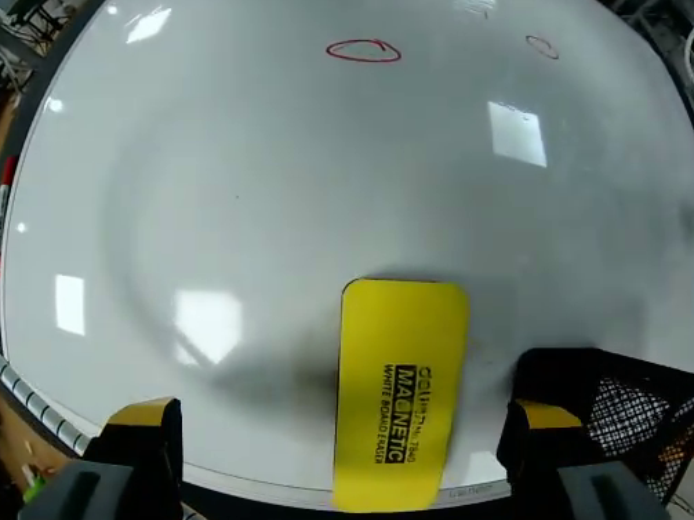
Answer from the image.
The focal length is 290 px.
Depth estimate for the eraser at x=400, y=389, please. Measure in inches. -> 4.1 in.
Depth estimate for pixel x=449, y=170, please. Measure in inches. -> 5.4 in.
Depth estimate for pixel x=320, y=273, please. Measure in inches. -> 5.2 in.
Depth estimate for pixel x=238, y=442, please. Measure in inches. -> 4.9 in.
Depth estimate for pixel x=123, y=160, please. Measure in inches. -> 5.4 in.
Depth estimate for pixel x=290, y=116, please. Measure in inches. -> 5.5 in.
